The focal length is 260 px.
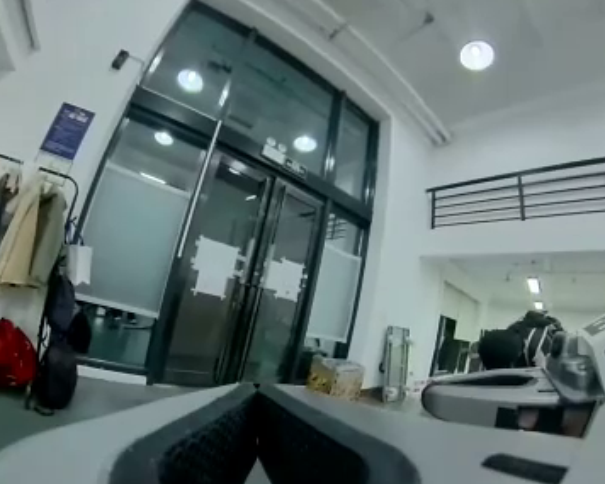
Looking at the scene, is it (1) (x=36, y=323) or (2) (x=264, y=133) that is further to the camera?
(2) (x=264, y=133)

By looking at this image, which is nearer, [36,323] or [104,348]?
[36,323]

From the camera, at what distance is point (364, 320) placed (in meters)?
3.724

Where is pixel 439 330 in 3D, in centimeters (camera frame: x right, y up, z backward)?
(316.9, -195.4, -546.8)

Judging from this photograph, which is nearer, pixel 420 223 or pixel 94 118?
pixel 94 118

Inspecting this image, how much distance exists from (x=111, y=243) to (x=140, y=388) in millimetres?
1372

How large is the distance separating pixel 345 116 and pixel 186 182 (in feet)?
10.344

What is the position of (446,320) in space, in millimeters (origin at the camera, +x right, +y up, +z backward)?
(3460, -1796, -5712)

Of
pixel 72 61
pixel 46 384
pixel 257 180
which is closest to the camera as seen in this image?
pixel 46 384

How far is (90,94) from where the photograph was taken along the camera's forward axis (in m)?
1.554

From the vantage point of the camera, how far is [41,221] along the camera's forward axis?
3.527ft

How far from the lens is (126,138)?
2.052 meters

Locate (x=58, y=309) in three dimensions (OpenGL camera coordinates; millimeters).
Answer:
(-1492, -415, -1111)

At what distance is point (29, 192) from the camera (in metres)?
1.013

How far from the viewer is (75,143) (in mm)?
1478

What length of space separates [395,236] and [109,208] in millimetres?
3999

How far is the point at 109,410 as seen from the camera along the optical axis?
4.179 feet

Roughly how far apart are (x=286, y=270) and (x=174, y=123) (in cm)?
211.6

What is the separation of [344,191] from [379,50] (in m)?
2.500

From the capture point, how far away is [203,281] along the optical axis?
8.035ft

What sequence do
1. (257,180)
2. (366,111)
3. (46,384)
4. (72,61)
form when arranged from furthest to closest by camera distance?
(366,111), (257,180), (72,61), (46,384)

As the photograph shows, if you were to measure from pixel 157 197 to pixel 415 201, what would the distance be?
4.386 m

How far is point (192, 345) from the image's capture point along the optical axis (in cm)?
230.8
